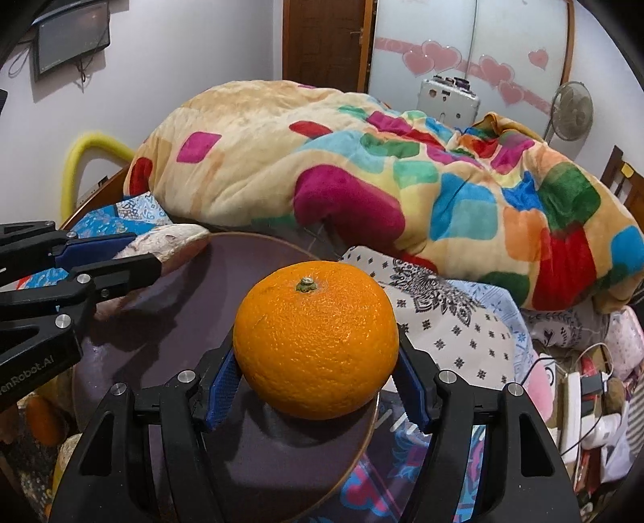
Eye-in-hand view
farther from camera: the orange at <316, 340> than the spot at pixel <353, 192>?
No
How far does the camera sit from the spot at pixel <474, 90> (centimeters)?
Around 110 centimeters.
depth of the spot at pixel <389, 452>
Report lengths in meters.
I'd estimate 0.10 meters.
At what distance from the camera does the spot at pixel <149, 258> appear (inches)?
Roughly 4 inches from the viewpoint.
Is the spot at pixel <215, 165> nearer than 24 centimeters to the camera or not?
No
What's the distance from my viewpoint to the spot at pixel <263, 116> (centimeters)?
The depth is 49 centimeters.
